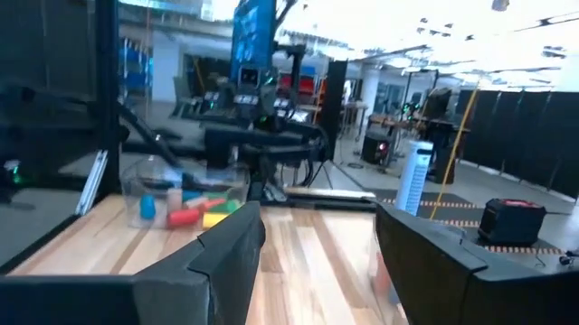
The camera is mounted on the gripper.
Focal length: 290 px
Which of these is closer to the viewer: the spot at pixel (360, 119) or the spot at pixel (468, 157)?
Answer: The spot at pixel (360, 119)
How distant is the spot at pixel (450, 47) from the spot at pixel (429, 51)?
Answer: 1.2 feet
The spot at pixel (468, 157) and the spot at pixel (442, 66): distance?
Answer: 6.8 feet
